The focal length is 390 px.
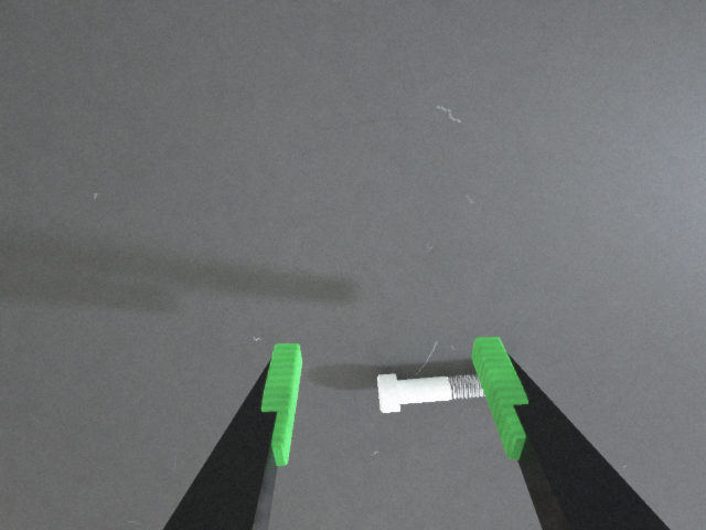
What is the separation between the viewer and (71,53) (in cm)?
8.4

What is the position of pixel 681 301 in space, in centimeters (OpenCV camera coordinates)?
(10.5, 1.2, 12.4)

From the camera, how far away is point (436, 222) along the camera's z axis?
0.107 m

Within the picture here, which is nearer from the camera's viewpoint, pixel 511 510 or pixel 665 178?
pixel 665 178

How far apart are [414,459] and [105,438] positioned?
0.126m

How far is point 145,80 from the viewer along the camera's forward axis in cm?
8.7

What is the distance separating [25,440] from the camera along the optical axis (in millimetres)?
153

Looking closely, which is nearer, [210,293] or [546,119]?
[546,119]

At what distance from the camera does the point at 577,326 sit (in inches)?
5.05

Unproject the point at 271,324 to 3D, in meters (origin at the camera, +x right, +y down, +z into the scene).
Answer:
(-0.026, 0.019, 0.125)

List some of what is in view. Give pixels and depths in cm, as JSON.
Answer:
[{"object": "bolt", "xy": [425, 390], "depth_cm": 13.0}]

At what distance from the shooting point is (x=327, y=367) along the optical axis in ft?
0.445

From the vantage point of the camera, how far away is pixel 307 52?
85 millimetres

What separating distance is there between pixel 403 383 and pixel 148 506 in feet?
0.466

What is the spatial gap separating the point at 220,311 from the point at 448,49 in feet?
0.313

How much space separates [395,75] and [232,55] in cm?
3.6

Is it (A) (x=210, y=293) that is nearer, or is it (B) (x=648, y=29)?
(B) (x=648, y=29)

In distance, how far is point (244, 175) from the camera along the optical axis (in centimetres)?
9.9
